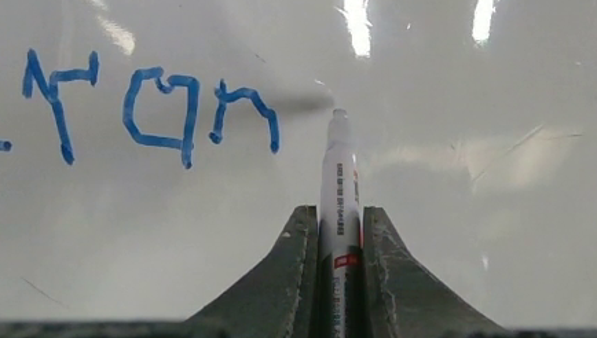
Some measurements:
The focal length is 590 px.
- Along the viewing direction, how far away is pixel x=216, y=135?
- ~8.2 in.
- Is pixel x=204, y=289 less than 3.7 in away from where the picture was taken? Yes or no?
- No.
- what's the real distance pixel x=216, y=135 to pixel x=577, y=168
- ~5.7 in.
- Pixel x=577, y=168 — depth?
- ~9.2 in.
